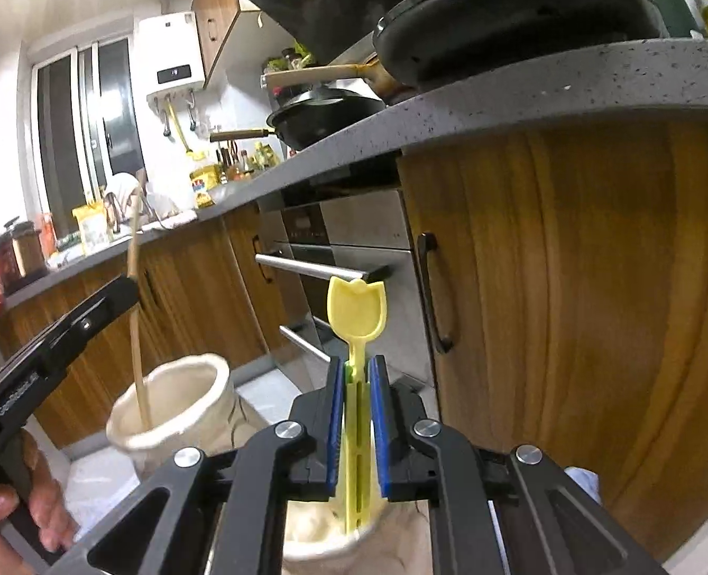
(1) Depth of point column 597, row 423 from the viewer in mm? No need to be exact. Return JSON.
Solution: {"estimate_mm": 231}
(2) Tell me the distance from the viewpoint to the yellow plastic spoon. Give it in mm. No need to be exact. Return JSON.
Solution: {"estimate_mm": 136}
